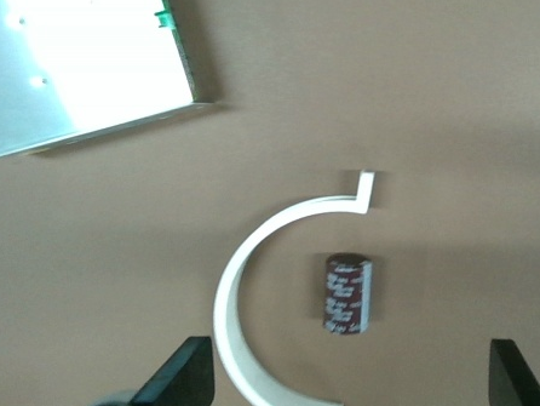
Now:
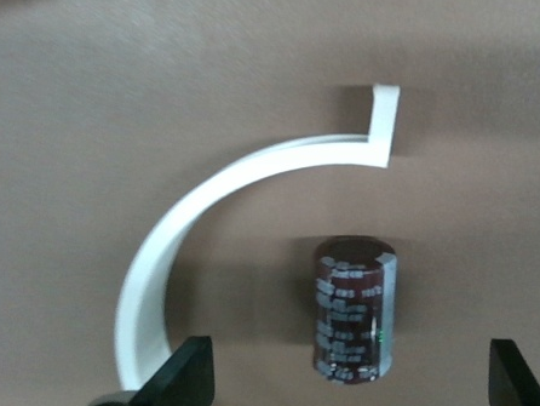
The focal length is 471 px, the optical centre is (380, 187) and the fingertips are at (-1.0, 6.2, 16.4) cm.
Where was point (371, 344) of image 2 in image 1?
[356, 310]
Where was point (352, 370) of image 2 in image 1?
[345, 325]
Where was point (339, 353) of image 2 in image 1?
[338, 315]
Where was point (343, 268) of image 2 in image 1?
[341, 267]
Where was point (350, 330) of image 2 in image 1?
[344, 301]
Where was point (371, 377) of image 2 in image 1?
[356, 330]
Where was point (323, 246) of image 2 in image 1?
[331, 257]
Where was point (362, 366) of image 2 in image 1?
[351, 323]
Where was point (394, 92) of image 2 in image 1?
[371, 175]
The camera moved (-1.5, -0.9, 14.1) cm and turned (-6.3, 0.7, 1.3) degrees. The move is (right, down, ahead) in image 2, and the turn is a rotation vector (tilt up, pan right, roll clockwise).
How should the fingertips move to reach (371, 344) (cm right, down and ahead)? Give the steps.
In image 1: (356, 310)
Lens distortion: small
Without the rotation = (356, 310) rotated by (6.3, -0.7, -1.3) degrees = (353, 257)
Parallax in y = 257 - 344 = -87 px
Pixels from centre = 257 - 187 = 70 px
Depth = (focal length * move down - pixels from centre * move ahead) / parallax = (471 * (-0.9) - 70 * 14.1) / (-87) = (-423.9 - 987) / (-87) = -1410.9 / (-87) = 16.2 cm
Right of the camera = (x - centre x) * depth / focal length = (371 - 380) * 16.2 / 471 = -0.3 cm
Down from the camera = (y - centre y) * depth / focal length = (344 - 187) * 16.2 / 471 = 5.4 cm
Offset = (right, down, depth) - fingertips = (-0.3, 5.4, 16.2) - (-1.0, 6.2, 16.4) = (0.7, -0.8, -0.2) cm
Is that point where the fingertips would close? yes
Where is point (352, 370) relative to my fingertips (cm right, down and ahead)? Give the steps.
In image 1: (345, 325)
Lens distortion: small
Without the rotation = (345, 325) rotated by (6.3, -0.7, -1.3) degrees = (343, 271)
Parallax in y = 271 - 370 = -99 px
Pixels from centre = 271 - 187 = 84 px
Depth = (focal length * move down - pixels from centre * move ahead) / parallax = (471 * (-0.9) - 84 * 14.1) / (-99) = (-423.9 - 1184.4) / (-99) = -1608.3 / (-99) = 16.2 cm
Right of the camera = (x - centre x) * depth / focal length = (352 - 380) * 16.2 / 471 = -1.0 cm
Down from the camera = (y - centre y) * depth / focal length = (370 - 187) * 16.2 / 471 = 6.3 cm
Offset = (right, down, depth) - fingertips = (-1.0, 6.3, 16.2) - (-1.0, 6.2, 16.4) = (0.0, 0.1, -0.2) cm
Is that point where the fingertips would close? yes
